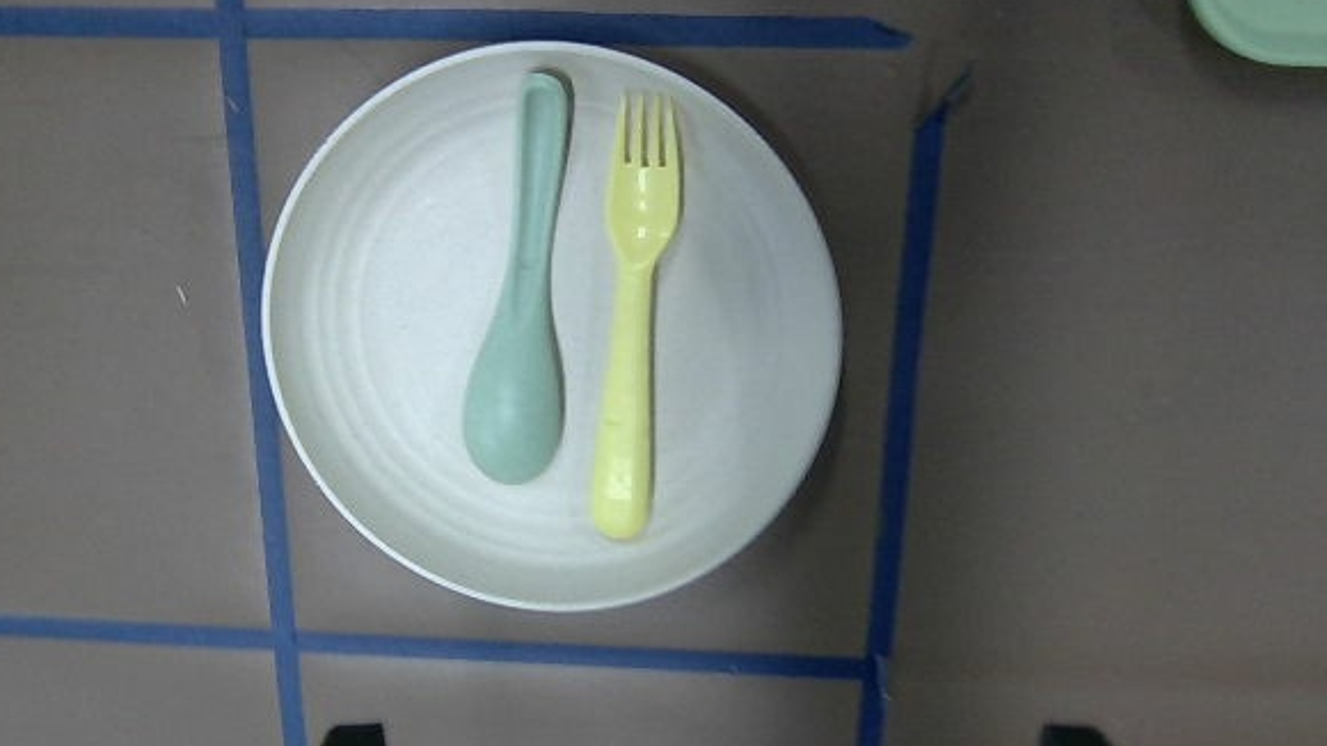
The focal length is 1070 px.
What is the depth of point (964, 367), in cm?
39.4
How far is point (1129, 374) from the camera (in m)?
0.391
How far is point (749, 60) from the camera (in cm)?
36.5
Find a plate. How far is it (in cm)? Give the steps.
Pixel: (390, 252)
Opposite edges: (264, 327), (840, 327)
Size in the image = 840 - 264 = 576 px
True size ≈ 20.9 cm
Depth = focal length × true size / size in the image = 1070 × 20.9 / 576 = 38.8 cm
